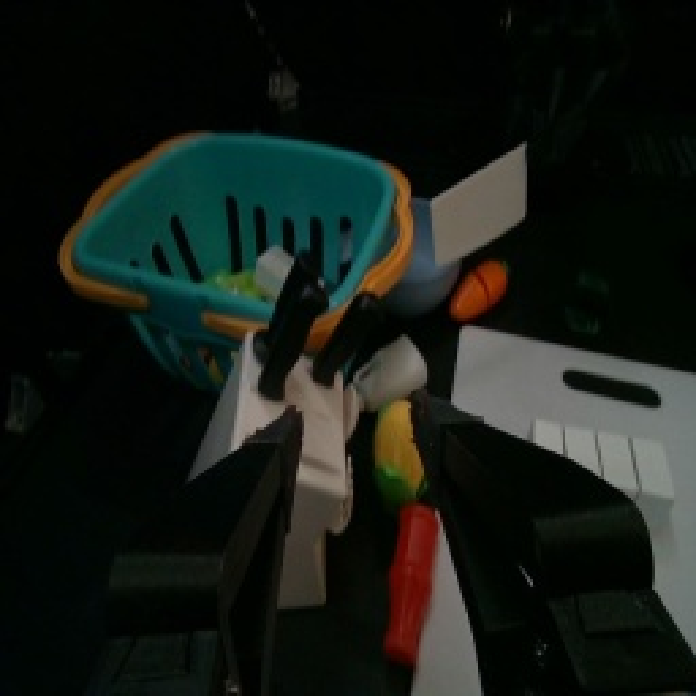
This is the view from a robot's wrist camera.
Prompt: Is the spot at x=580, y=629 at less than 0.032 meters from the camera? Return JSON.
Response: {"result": false}

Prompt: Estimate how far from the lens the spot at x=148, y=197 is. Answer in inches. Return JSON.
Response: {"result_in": 15.4}

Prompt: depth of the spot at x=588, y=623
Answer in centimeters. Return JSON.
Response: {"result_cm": 6.8}

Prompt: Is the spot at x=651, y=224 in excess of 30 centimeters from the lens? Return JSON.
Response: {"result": true}

